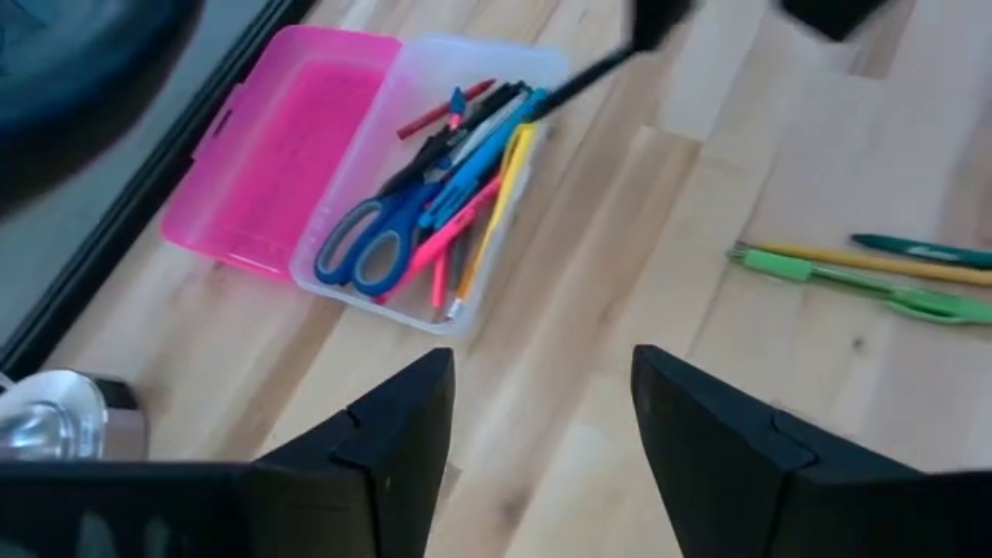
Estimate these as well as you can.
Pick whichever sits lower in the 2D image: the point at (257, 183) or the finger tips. The finger tips are lower in the 2D image.
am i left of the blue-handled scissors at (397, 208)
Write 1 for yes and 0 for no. 0
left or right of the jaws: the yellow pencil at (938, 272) Hmm, right.
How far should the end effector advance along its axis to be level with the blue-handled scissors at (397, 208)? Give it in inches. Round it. 10 in from the fingertips.
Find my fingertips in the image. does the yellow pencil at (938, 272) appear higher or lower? In the image, the yellow pencil at (938, 272) appears higher than the fingertips.
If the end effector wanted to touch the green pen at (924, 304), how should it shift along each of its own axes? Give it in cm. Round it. The gripper should go 22 cm right, 5 cm down and 15 cm forward.
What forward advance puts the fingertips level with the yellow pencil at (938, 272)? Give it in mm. The yellow pencil at (938, 272) is 163 mm ahead.
